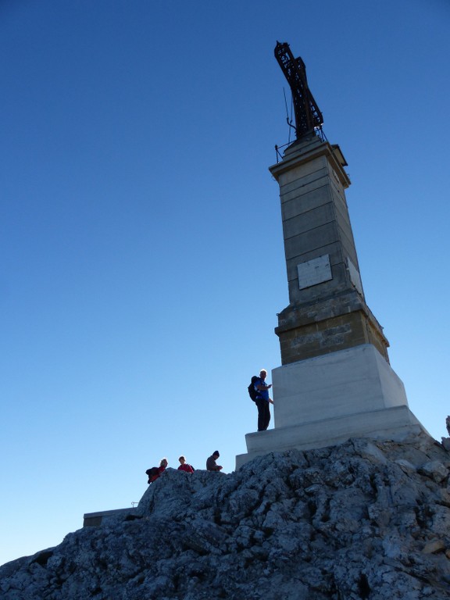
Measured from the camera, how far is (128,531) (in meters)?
6.31

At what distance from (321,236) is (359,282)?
125cm

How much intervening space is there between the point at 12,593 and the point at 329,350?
5933mm

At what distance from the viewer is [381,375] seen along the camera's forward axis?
27.8ft

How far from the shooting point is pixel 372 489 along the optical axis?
6156 millimetres

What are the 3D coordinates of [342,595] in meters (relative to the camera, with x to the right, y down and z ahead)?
(1.04, 2.61, 4.54)

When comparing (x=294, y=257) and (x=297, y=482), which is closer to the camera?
(x=297, y=482)

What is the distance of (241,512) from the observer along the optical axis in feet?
20.4

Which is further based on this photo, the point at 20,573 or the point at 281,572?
the point at 20,573

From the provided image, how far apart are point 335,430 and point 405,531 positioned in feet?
8.78

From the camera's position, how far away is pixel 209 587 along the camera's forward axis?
16.8 ft

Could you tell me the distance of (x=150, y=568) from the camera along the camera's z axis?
571cm

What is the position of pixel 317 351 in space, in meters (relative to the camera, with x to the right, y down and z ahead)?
(1.67, 0.92, 9.26)

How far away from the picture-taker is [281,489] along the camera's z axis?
6398mm

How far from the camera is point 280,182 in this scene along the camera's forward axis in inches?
466

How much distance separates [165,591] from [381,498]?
8.52 ft

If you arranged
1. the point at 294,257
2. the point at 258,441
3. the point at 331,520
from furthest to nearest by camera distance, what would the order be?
the point at 294,257 > the point at 258,441 > the point at 331,520

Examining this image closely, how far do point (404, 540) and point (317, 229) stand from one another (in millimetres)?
6774

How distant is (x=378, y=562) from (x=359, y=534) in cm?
57

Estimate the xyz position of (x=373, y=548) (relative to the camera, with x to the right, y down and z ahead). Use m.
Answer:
(1.45, 2.44, 5.05)

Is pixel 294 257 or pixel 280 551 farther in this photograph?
pixel 294 257

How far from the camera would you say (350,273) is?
10070 mm

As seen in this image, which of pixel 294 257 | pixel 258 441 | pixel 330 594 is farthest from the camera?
pixel 294 257
